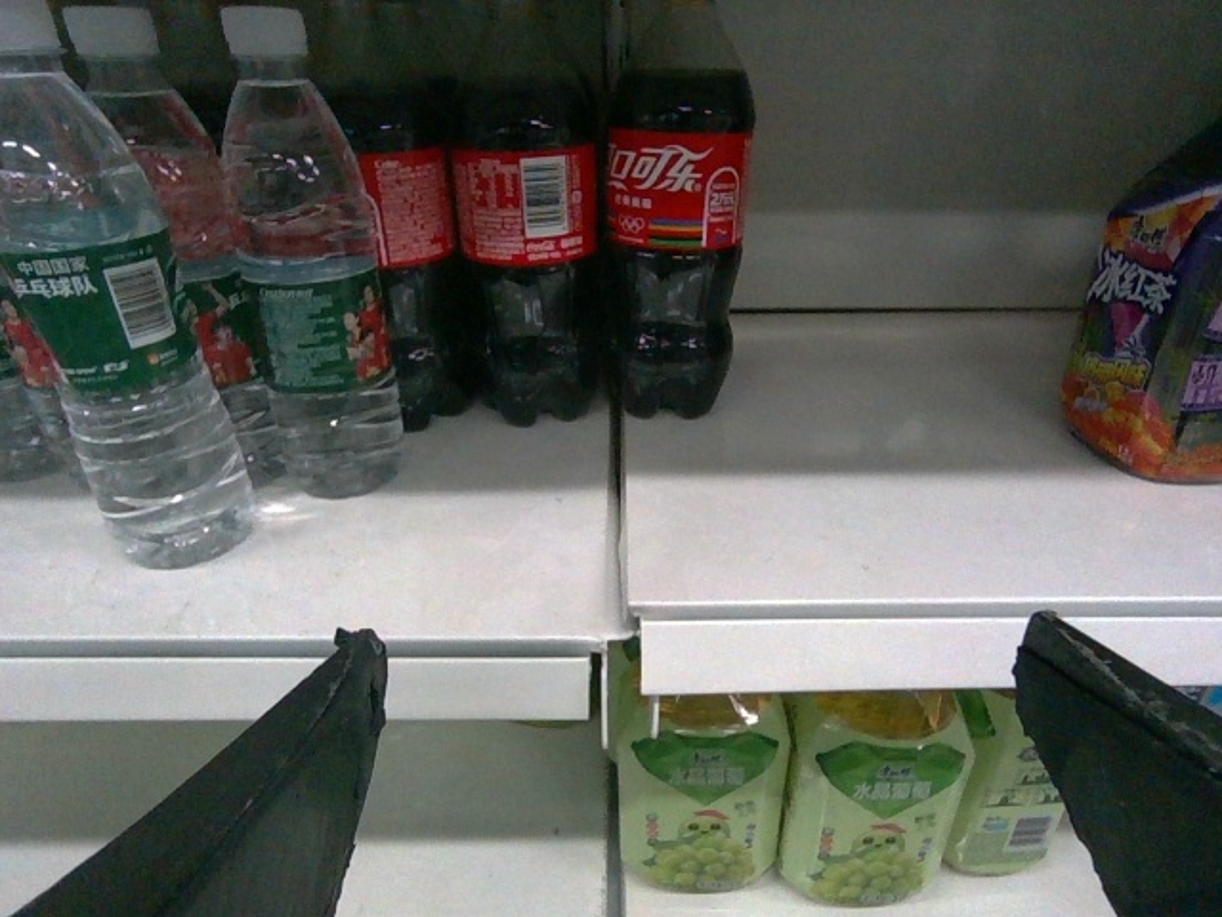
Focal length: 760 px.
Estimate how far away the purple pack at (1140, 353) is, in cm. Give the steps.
True size ≈ 15.1 cm
Endpoints: (1140, 180), (1140, 476)
Apparent size = 476 − 180 = 296 px
Distance = focal length × true size ÷ apparent size = 760 × 15.1 ÷ 296 = 38.8 cm
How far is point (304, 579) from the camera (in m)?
0.347
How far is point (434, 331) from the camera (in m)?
0.442
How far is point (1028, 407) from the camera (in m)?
0.482
